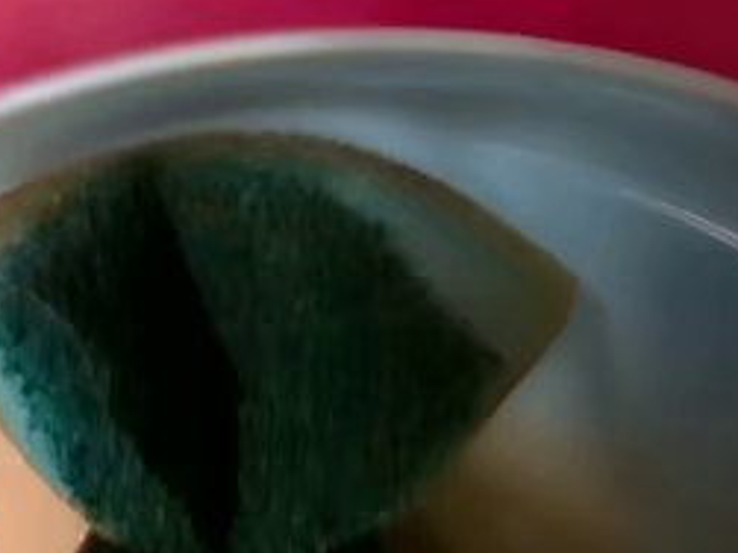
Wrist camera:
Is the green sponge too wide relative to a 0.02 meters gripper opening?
Yep.
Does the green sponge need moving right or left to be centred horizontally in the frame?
right
